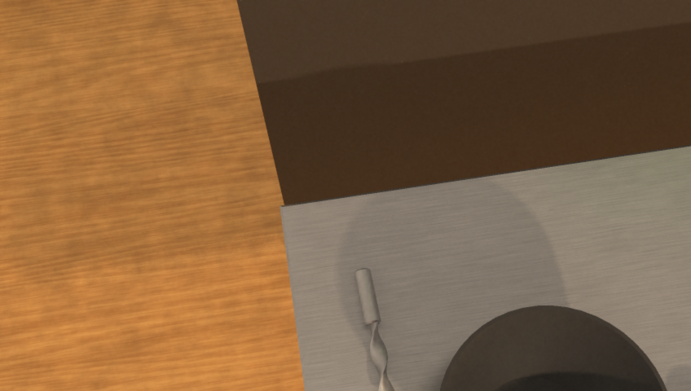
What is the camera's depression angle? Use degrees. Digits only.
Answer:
70
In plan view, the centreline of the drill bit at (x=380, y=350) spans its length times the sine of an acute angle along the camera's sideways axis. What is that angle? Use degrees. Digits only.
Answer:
9
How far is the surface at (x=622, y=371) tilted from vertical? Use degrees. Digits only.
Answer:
24
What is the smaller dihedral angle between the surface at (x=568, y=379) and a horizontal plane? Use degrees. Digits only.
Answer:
56
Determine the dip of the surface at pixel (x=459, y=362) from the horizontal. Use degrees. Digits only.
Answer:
73
